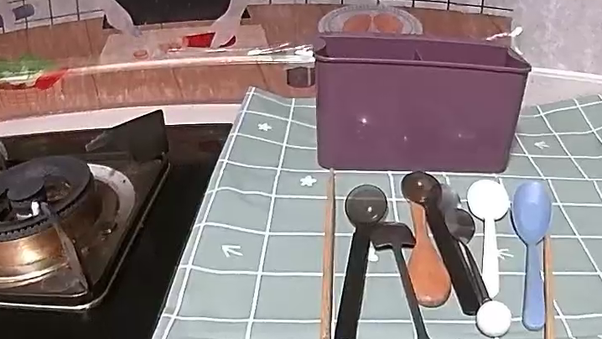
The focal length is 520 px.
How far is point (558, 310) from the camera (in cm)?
32.6
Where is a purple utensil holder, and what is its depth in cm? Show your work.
Location: (420, 113)
Endpoints: (315, 99), (521, 108)
Span in pixels = √((521 − 315)² + (108 − 99)²) = 206 px
True span ≈ 18.3 cm
Distance = focal length × true span / span in pixels = 520 × 18.3 / 206 = 46.2 cm
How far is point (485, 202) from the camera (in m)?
0.41
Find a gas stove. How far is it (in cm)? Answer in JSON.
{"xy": [22, 226], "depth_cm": 31.9}
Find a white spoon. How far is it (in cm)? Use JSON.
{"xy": [489, 231], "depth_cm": 38.1}
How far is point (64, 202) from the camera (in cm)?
34.5
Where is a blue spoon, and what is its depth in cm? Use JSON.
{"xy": [531, 243], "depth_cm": 38.4}
